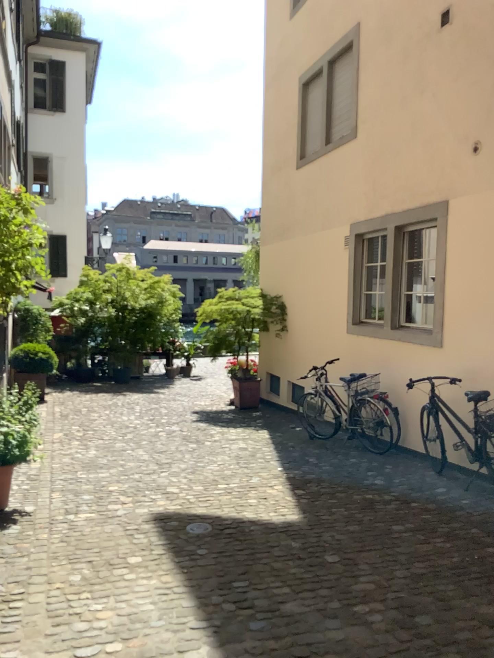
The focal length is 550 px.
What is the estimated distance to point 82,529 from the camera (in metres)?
3.88

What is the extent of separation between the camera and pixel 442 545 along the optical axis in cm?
367

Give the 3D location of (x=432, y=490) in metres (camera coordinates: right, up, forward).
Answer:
(1.68, -1.50, 4.98)

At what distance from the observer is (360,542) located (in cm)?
370

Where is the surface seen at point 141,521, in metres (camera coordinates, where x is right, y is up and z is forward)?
(-0.78, -1.43, 4.02)

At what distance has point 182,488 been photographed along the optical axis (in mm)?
4832

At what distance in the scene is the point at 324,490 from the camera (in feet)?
16.0

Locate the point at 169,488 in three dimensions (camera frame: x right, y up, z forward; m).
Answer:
(-0.69, -1.43, 4.83)

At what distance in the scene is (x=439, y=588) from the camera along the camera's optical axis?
302 centimetres

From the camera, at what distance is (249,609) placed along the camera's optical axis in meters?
2.77

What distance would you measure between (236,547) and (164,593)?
731 mm

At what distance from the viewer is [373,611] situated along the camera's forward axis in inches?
109

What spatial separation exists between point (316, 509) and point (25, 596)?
227 cm

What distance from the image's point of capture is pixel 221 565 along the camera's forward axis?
10.7 feet
